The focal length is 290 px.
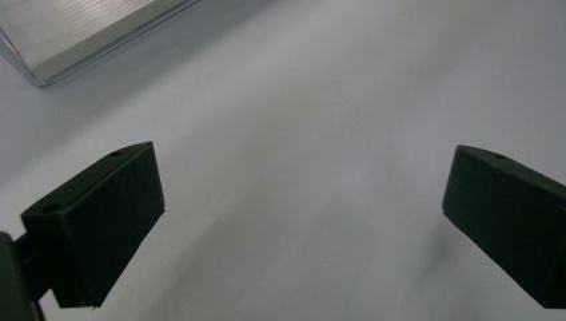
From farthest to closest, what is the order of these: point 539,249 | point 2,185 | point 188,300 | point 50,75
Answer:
1. point 50,75
2. point 2,185
3. point 188,300
4. point 539,249

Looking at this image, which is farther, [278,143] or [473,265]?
[278,143]

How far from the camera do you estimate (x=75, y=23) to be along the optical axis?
0.171 metres

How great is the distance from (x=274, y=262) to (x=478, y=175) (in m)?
0.077

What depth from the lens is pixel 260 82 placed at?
0.163 meters

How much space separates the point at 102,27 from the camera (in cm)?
16.8

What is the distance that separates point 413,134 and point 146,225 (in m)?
0.123

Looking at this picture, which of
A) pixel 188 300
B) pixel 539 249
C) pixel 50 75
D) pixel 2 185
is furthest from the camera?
pixel 50 75

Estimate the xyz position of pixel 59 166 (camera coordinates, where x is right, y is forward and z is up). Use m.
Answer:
(-0.111, 0.142, -0.003)

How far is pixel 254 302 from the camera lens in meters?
0.109

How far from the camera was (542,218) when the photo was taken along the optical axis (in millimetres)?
61

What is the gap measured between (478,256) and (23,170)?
0.210m

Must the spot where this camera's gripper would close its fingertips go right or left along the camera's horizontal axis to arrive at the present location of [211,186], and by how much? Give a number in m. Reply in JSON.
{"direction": "left", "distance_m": 0.043}

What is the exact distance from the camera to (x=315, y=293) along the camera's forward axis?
110 millimetres

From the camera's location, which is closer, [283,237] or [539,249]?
[539,249]

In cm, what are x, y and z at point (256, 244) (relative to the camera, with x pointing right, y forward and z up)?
(-1.1, 12.0, -3.4)

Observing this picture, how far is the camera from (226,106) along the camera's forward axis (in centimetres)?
15.5

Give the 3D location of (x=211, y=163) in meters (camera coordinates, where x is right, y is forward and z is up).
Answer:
(-0.034, 0.139, -0.001)

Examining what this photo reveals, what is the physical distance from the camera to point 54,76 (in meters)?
0.164

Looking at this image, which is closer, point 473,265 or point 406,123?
point 473,265

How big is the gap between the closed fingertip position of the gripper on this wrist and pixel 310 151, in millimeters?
29

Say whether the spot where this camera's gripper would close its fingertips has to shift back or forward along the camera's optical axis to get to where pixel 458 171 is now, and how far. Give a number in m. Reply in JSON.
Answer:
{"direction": "back", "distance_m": 0.028}

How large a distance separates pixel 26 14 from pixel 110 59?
0.058 meters

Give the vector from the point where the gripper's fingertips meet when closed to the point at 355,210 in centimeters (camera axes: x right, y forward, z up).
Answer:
(2.1, 1.3, -2.0)

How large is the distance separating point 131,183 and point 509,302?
0.135 metres

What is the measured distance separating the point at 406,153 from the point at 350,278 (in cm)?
6.4

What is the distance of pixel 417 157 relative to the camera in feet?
0.447
